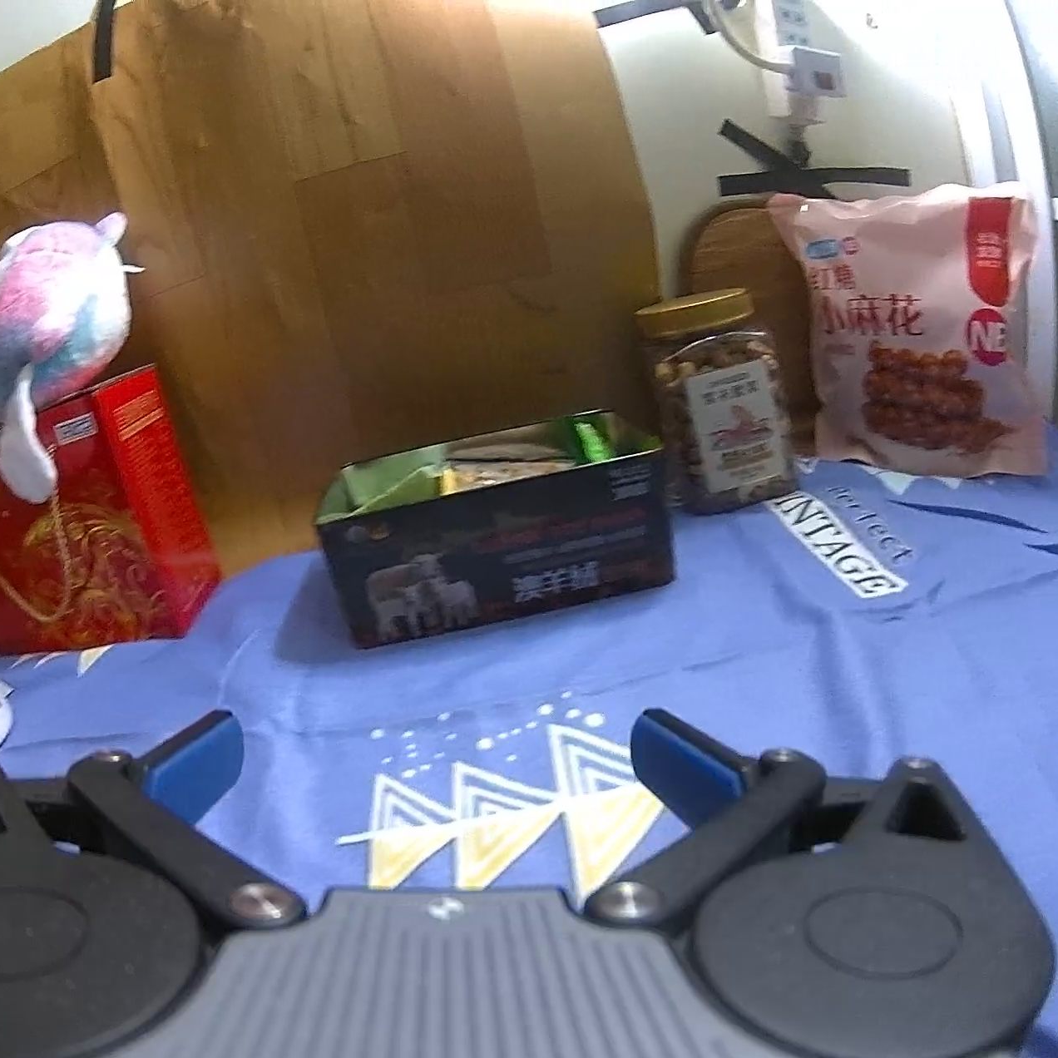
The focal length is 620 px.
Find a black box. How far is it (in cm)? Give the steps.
Pixel: (427, 553)
Opposite edges: (328, 562), (663, 491)
Size in the image = √((663 − 328)² + (562 − 491)²) = 342 px
Actual size ≈ 20.2 cm
Distance from the camera = focal length × actual size ÷ size in the image = 620 × 20.2 ÷ 342 = 36.6 cm
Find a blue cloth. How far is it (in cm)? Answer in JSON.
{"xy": [861, 621], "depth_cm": 27.3}
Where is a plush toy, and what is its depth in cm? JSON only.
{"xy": [43, 328], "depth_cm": 32.3}
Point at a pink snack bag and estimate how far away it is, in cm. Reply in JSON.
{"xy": [912, 279], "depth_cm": 33.2}
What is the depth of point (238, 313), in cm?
46.1
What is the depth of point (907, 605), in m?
0.27
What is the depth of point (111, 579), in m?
0.43
